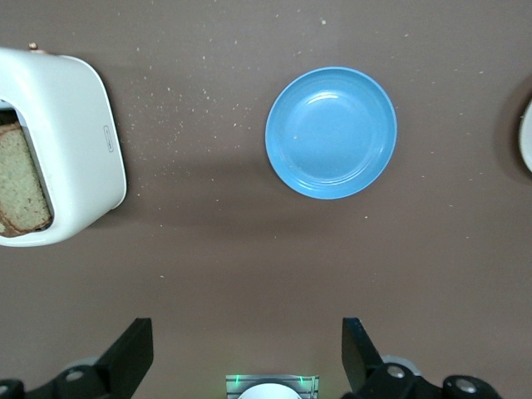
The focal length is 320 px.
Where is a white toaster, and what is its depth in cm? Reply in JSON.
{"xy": [56, 93], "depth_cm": 35.7}
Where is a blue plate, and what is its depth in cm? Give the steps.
Position in the image: (331, 126)
Endpoints: (330, 67), (330, 198)
Size in the image = 198 − 67 = 131 px
Actual size ≈ 19.5 cm
Distance = focal length × actual size / size in the image = 320 × 19.5 / 131 = 47.6 cm
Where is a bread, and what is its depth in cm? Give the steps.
Position in the image: (25, 211)
Endpoints: (25, 141), (25, 233)
Size in the image = 233 − 141 = 92 px
Actual size ≈ 10.0 cm
Distance = focal length × actual size / size in the image = 320 × 10.0 / 92 = 34.8 cm
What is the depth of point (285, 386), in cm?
66.1
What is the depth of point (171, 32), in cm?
45.7
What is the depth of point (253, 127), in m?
0.503
